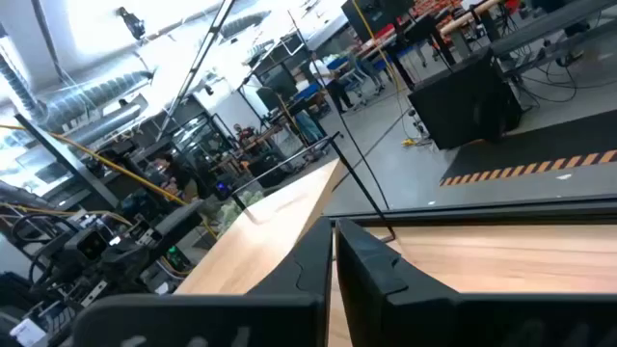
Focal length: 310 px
Depth reading at pixel [516, 18]? [cm]
254
Please report the distance between the lens and pixel [573, 288]. [cm]
25
How far is pixel [157, 90] from pixel [185, 88]? [cm]
39
If you measured straight from pixel [573, 288] to pixel [421, 132] with a ruler, what would you get? [cm]
308
Tell me the distance from the camera to pixel [157, 90]. [cm]
446
Pixel [185, 88] is how far from the camera? [cm]
452
does pixel [514, 83] sit closer to the lens than pixel [374, 110] does
Answer yes or no.
Yes
